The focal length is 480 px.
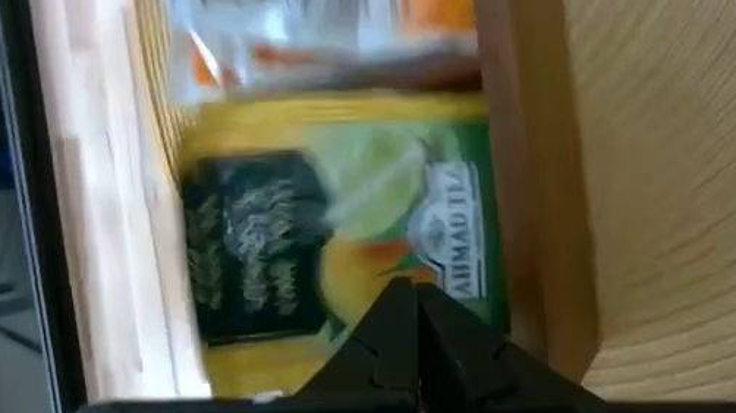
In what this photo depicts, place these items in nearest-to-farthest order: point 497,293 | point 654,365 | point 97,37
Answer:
point 497,293 → point 654,365 → point 97,37

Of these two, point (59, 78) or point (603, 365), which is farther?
point (59, 78)

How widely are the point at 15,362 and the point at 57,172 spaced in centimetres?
342.4

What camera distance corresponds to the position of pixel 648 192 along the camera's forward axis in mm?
140

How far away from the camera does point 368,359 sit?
0.222 feet

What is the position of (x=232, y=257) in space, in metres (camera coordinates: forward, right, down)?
(0.122, -0.035, 0.013)

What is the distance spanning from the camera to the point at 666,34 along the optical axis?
133 millimetres

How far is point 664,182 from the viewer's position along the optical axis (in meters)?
0.14

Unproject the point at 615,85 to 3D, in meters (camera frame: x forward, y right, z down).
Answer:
(0.143, 0.075, -0.037)

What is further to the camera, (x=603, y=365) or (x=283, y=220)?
(x=603, y=365)

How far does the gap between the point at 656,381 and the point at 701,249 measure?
1.73 inches

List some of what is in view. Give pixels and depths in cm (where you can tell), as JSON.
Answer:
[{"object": "yellow-green tea packet", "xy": [342, 236], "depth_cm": 12.2}, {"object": "white-and-orange packet", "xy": [314, 3]}]

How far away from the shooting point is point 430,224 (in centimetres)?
12.2

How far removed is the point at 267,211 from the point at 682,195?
118 millimetres

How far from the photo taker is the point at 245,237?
12.2 cm

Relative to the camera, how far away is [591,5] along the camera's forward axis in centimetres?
14.4

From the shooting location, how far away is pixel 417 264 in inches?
4.74
